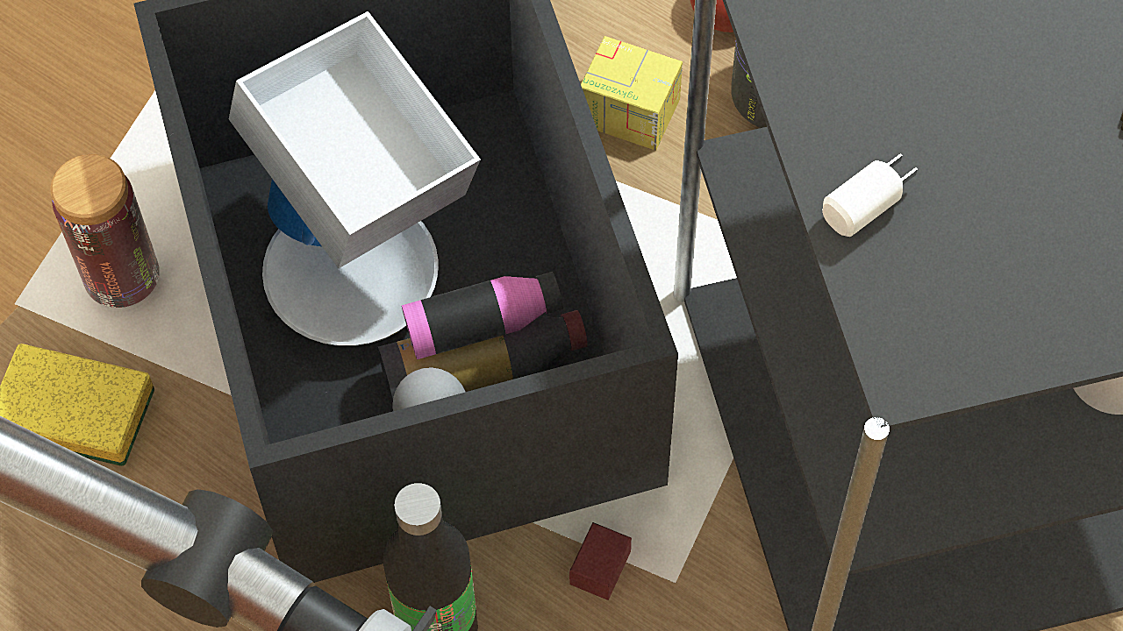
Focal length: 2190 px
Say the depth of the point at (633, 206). around 1.81 m
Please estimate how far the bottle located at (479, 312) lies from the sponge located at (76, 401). around 0.33 m
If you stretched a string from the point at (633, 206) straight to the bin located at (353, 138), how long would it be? around 0.27 m
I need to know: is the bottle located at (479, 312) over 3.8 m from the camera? no
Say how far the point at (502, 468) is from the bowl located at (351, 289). around 0.27 m
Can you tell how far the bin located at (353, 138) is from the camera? around 1.67 m
